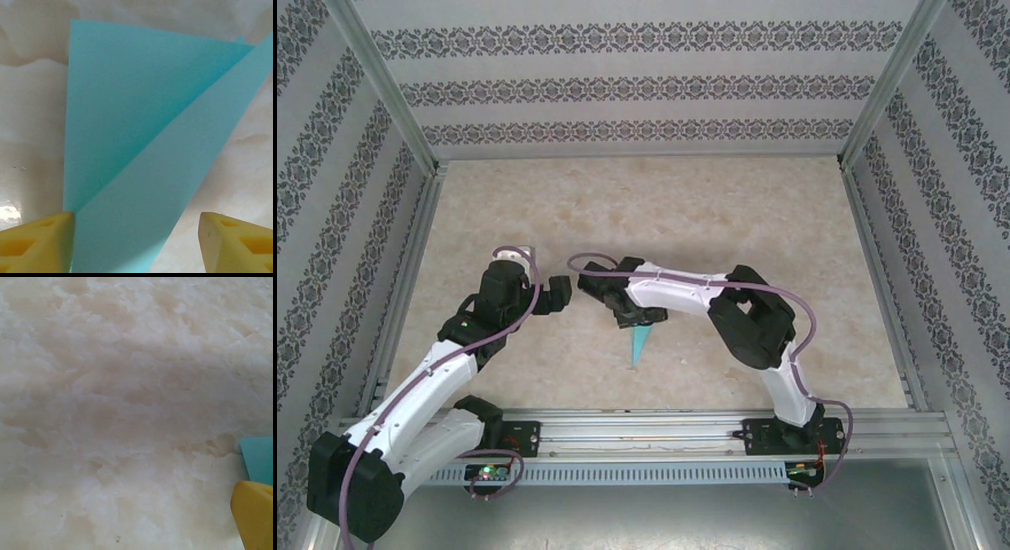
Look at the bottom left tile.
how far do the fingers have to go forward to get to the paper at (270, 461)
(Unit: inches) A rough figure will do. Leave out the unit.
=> 6
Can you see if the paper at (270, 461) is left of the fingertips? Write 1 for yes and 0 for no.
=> 0
